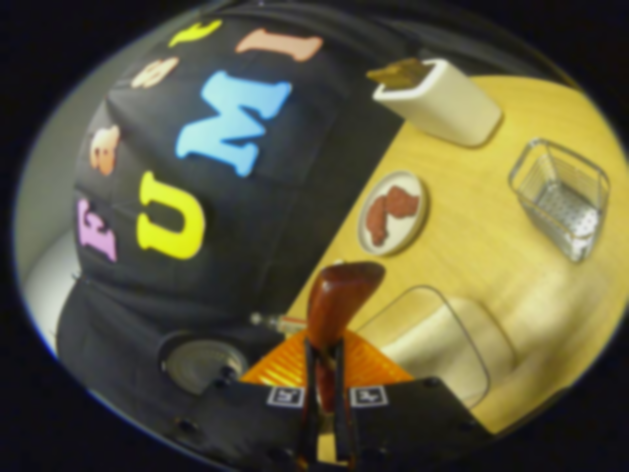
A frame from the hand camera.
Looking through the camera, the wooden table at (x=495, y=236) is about 20.6 cm away.
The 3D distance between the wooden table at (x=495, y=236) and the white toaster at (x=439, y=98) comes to 22.5 cm.
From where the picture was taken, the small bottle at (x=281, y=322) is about 55.2 cm away.
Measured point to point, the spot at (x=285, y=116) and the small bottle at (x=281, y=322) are 70.0 cm apart.
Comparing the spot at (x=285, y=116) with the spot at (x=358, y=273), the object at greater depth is the spot at (x=285, y=116).
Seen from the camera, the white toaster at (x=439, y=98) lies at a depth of 18.7 cm.
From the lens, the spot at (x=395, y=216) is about 42.0 cm away.
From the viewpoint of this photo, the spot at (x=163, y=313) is 84.6 cm away.
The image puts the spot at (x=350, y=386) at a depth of 6.3 cm.
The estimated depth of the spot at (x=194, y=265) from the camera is 75.0 cm.
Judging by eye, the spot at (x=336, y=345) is 10.2 cm from the camera.
